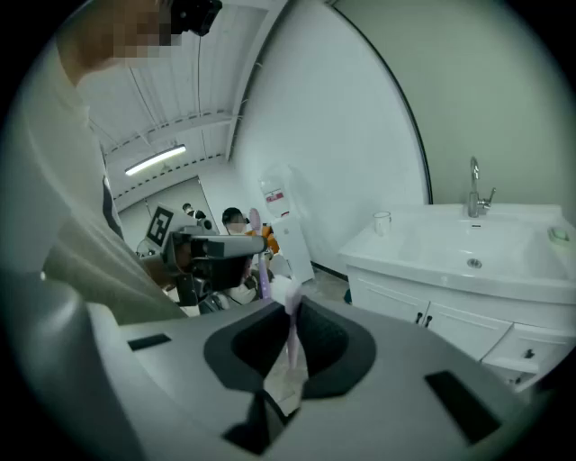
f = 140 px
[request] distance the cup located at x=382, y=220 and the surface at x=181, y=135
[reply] Around 328.4 centimetres.
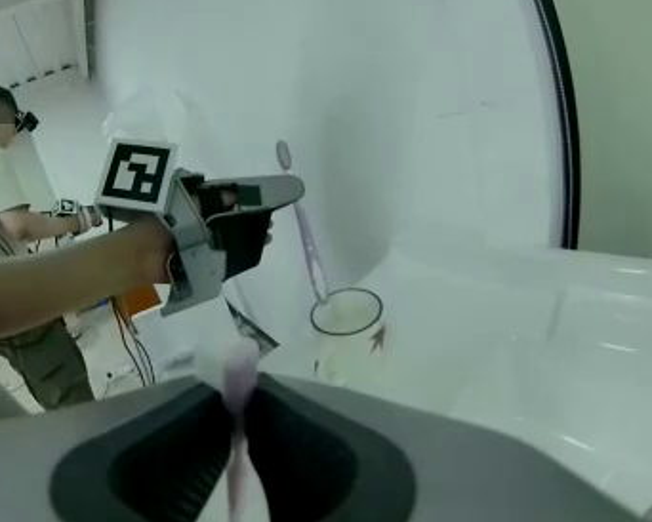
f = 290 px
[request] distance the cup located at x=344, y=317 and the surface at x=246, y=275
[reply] Around 107.6 centimetres.
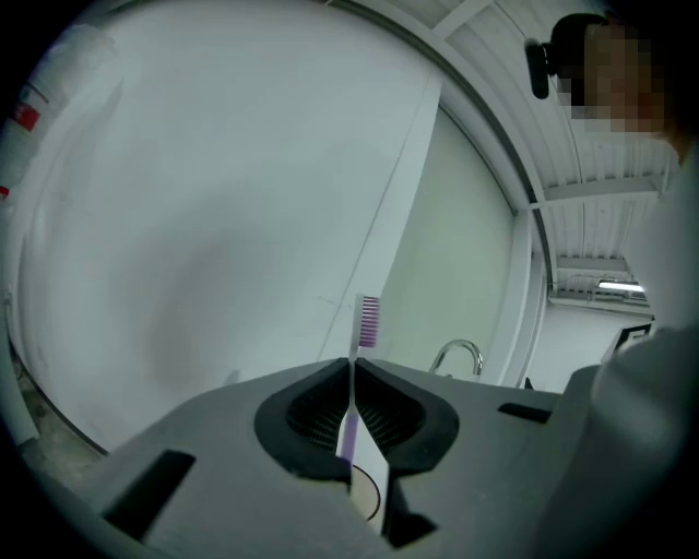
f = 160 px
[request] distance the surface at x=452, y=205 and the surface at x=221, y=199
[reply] Around 101.6 centimetres.
